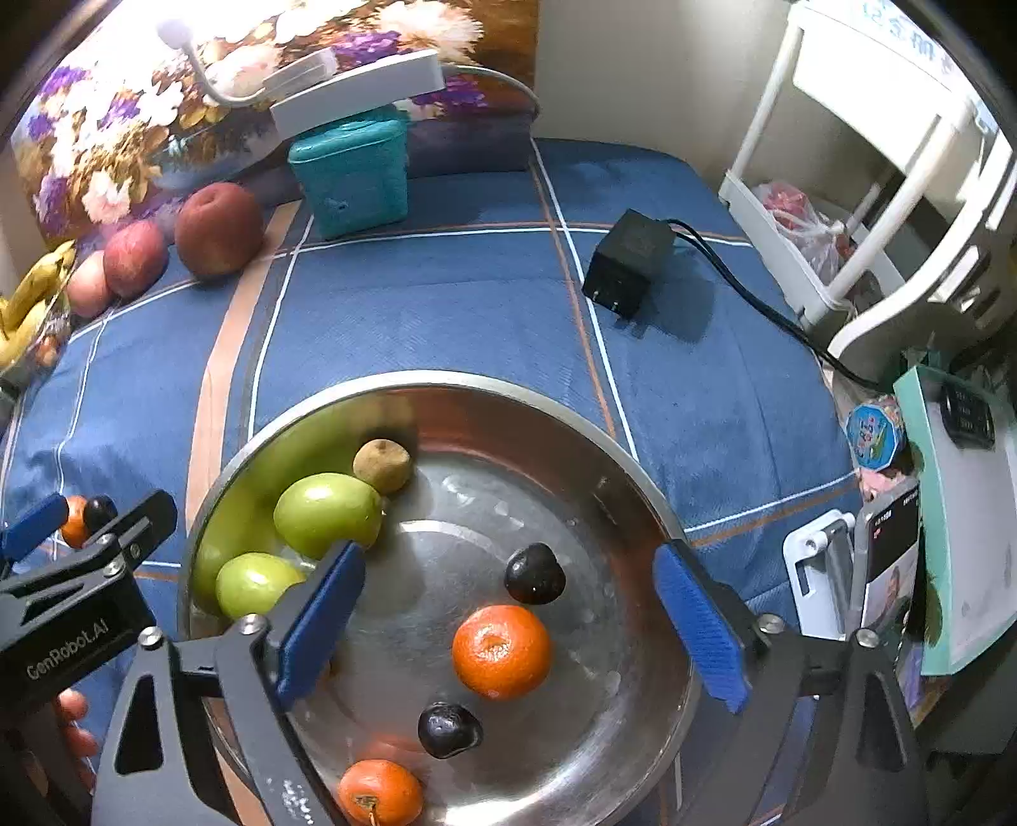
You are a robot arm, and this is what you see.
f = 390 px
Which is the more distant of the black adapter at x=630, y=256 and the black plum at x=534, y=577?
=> I'd go with the black adapter.
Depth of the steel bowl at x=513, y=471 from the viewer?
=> The depth is 18.5 cm.
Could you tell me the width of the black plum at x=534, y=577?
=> That'd be about 2.4 cm.
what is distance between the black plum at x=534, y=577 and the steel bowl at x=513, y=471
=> Looks like 5.3 cm.
